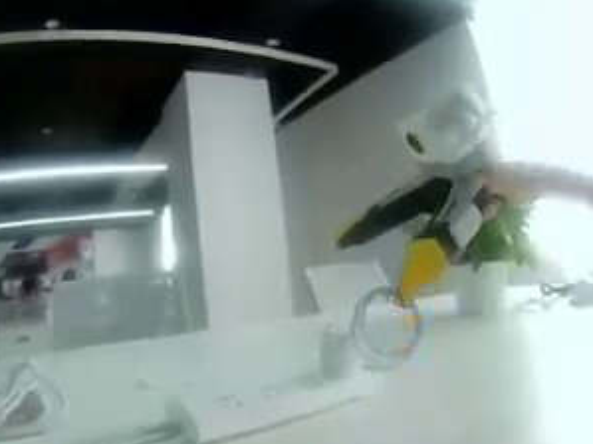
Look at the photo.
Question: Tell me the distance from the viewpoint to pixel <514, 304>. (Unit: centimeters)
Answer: 101.3

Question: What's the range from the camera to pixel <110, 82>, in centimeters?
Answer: 313.9

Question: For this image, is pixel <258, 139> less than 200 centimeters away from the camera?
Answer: No

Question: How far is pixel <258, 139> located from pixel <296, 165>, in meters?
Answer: 0.585

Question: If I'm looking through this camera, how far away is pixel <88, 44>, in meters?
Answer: 2.592

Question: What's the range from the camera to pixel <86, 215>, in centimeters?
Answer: 425.4

